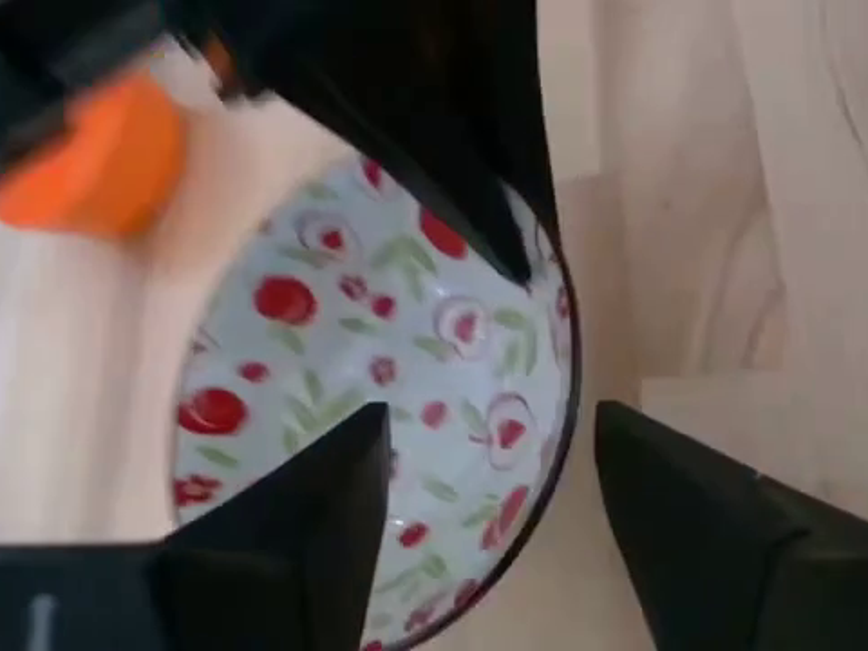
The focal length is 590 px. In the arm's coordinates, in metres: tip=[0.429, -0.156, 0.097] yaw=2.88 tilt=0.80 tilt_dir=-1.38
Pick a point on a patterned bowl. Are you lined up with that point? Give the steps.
Patterned bowl: at (364, 315)
Going straight down, the gripper lands at: (528, 448)
Error right in the image ≈ -0.060 m
Error up in the image ≈ 0.049 m
Image right, in the arm's axes = (cos(yaw), sin(yaw)) = (cos(2.88), sin(2.88)) = (-0.966, 0.259)
Image up, in the arm's axes = (-sin(yaw), cos(yaw)) = (-0.259, -0.966)
Move = error right × image right + error up × image up = -0.060 × (-0.966, 0.259) + 0.049 × (-0.259, -0.966) = (0.045, -0.063) m
New position = tip + move = (0.429, -0.156) + (0.045, -0.063) = (0.474, -0.219) m
Distance to move = √(0.045² + (-0.063)²) = 0.077 m
Lined up (within 0.02 m)? 0.077 ≥ 0.02, so no
